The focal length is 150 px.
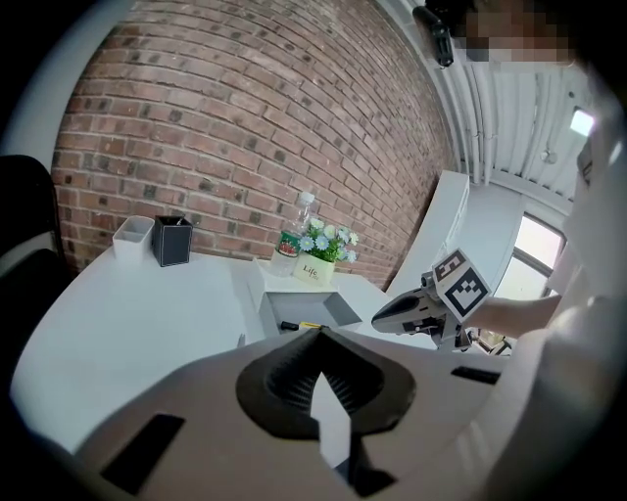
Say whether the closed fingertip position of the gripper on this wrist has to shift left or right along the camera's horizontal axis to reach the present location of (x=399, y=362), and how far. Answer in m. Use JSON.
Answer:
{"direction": "right", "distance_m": 0.029}

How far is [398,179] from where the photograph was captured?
2.751 ft

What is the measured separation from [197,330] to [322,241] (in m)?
0.332

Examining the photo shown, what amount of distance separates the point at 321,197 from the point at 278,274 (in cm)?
40.0

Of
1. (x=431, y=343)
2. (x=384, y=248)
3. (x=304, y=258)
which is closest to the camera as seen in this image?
(x=304, y=258)

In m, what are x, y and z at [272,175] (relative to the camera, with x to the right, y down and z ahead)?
(-0.154, -0.273, 0.474)

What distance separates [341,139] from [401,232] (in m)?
0.913

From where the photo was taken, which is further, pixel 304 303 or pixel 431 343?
pixel 431 343

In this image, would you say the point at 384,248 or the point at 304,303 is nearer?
the point at 304,303

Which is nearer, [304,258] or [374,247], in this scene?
[304,258]

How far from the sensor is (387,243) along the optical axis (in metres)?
1.079

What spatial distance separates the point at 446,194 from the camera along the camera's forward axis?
1.015m

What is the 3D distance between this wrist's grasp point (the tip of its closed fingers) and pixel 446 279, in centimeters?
17.8

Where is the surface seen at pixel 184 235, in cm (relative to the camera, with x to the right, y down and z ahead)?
(-35.7, -4.7, 32.0)

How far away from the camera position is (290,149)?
461mm

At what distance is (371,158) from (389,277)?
113.6cm

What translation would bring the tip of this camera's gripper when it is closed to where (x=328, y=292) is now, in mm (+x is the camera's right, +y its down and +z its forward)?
(28, 64, 320)

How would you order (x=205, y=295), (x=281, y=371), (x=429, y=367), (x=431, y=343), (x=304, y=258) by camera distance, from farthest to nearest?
(x=431, y=343)
(x=304, y=258)
(x=205, y=295)
(x=281, y=371)
(x=429, y=367)

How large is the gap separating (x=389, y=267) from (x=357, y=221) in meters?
0.736

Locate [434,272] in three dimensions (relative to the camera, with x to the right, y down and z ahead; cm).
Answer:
(19.4, 3.3, 20.4)

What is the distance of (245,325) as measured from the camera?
10.88 inches

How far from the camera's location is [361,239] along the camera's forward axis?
0.887 m

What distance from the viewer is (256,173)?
0.442 meters

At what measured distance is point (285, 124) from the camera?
410 millimetres

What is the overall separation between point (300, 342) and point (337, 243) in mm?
313

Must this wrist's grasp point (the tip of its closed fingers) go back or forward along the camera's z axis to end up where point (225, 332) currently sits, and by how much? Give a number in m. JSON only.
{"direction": "forward", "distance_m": 0.130}

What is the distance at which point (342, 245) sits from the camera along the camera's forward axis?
1.303ft
